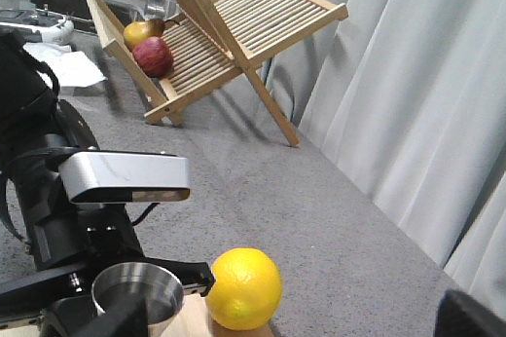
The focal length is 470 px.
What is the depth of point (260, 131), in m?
0.94
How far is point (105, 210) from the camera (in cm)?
31.6
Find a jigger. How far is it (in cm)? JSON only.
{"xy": [126, 279], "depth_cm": 26.9}
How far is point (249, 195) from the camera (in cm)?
68.7
